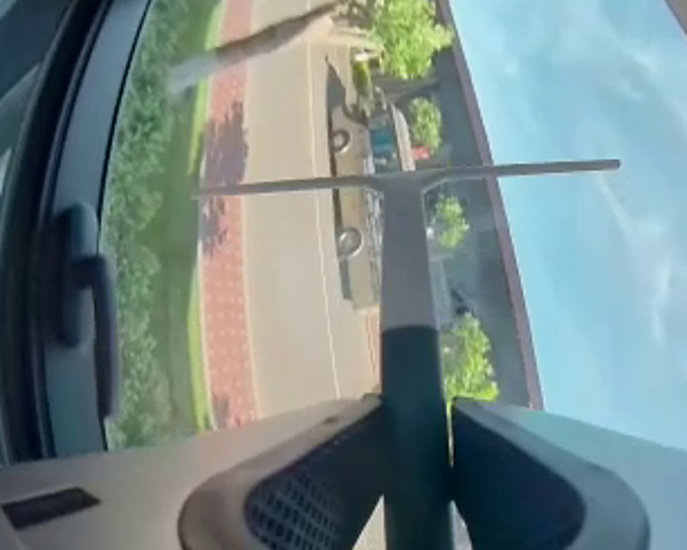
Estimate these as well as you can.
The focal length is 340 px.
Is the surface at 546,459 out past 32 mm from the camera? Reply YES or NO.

YES

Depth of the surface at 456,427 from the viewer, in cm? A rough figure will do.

Around 10 cm.

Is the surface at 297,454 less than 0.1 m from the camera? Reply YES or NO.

YES

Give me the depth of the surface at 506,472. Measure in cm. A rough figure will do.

The surface at 506,472 sits about 7 cm away.

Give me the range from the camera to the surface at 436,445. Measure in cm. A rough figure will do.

10 cm or so.

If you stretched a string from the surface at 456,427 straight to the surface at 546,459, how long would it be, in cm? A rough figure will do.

Approximately 4 cm.

